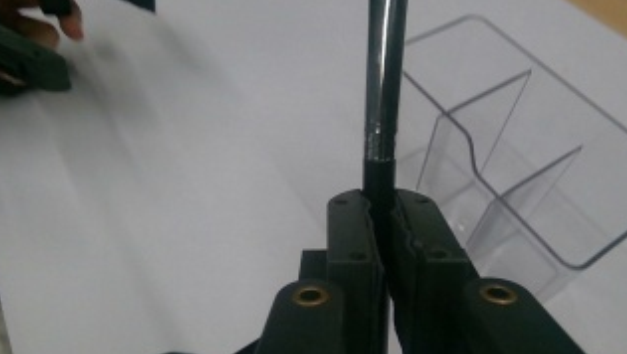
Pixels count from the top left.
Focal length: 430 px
Operator: I need the actual distance from the point at (604, 156) to the point at (297, 70), not the on-screen one. Answer in centimeters. Leave out the unit.
Robot: 23.0
Operator: I need the actual distance from the point at (261, 158) to the point at (180, 321), not the on-screen one. Answer in centimeters. Leave out the unit.
Robot: 11.9
Operator: I need the actual distance from the point at (140, 351) to the point at (211, 78), not the on-screen one. Answer in centimeters. Leave out the unit.
Robot: 20.8
